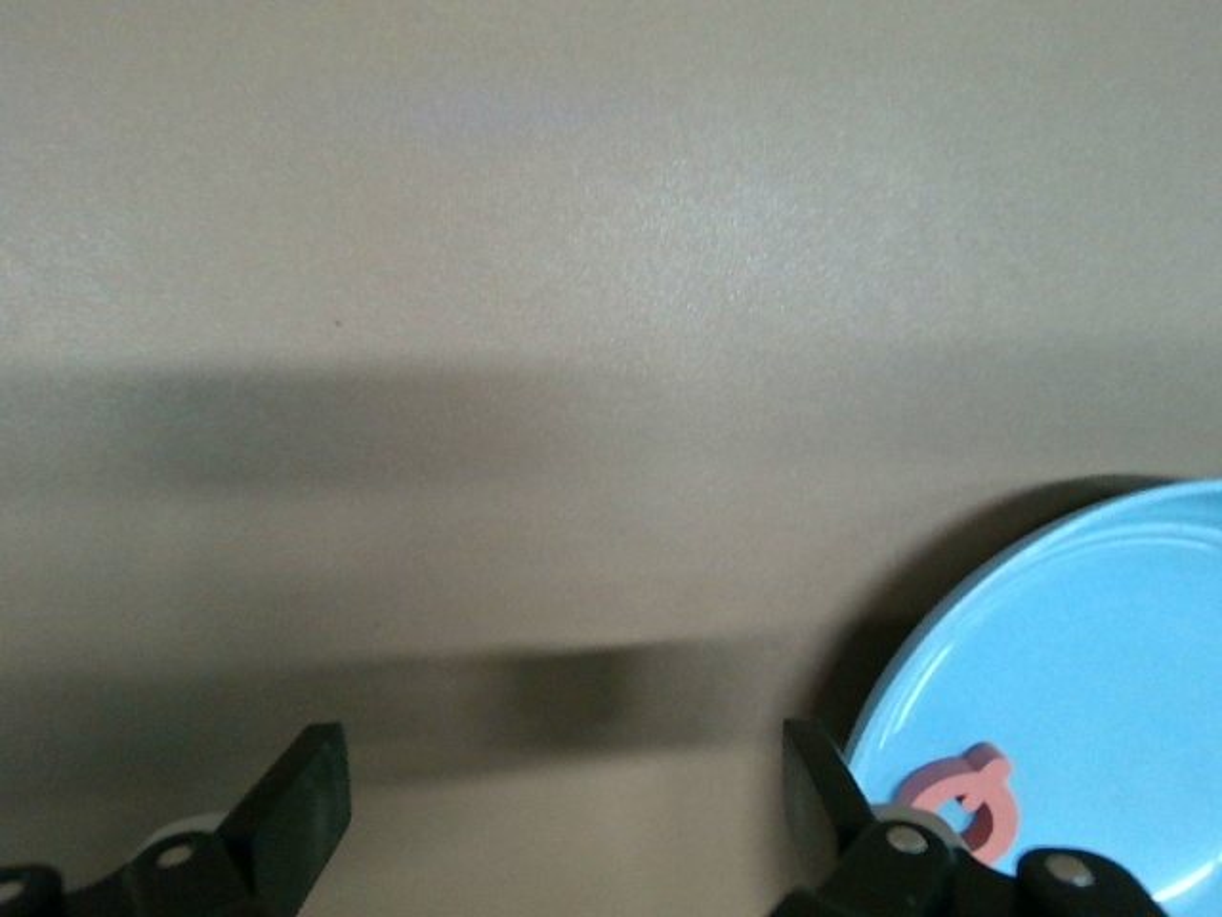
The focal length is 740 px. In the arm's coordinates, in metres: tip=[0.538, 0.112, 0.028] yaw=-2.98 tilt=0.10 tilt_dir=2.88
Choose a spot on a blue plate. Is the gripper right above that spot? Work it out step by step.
Blue plate: pixel (1072, 658)
Going straight down, the gripper lands at: (562, 669)
Error right in the picture ≈ 0.143 m
Error up in the picture ≈ -0.004 m
Picture right, in the arm's axes = (cos(yaw), sin(yaw)) = (cos(-2.98), sin(-2.98)) = (-0.987, -0.161)
Picture up, in the arm's axes = (-sin(yaw), cos(yaw)) = (0.161, -0.987)
Move = error right * picture right + error up * picture up = 0.143 * (-0.987, -0.161) + (-0.004) * (0.161, -0.987) = (-0.142, -0.019) m
Goal = tip + move = (0.538, 0.112) + (-0.142, -0.019) = (0.396, 0.093) m
Distance to move = sqrt((-0.142)^2 + (-0.019)^2) = 0.143 m
Lined up (within 0.02 m)? 0.143 >= 0.02, so no
